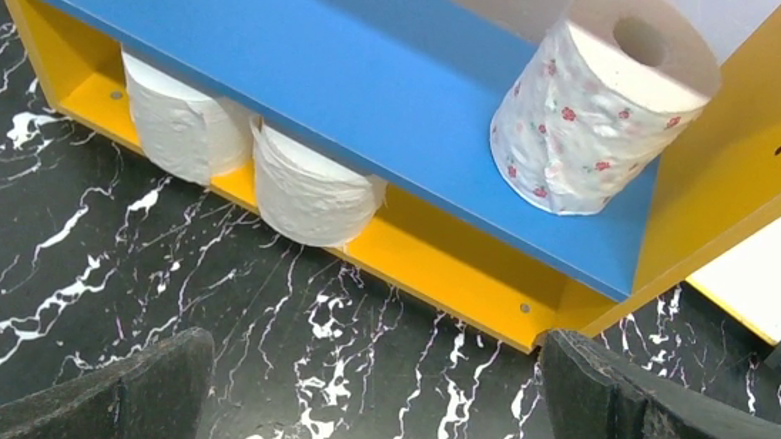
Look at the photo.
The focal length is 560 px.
Prompt: Where should a robot be, right or left of the white roll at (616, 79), to pull it away from the side edge of the picture it's nearest?
[1] right
[2] left
Response: 2

Prompt: Hit the white roll from its left side, as seen in the image: would it move toward the picture's middle?
[1] no
[2] yes
Response: 1

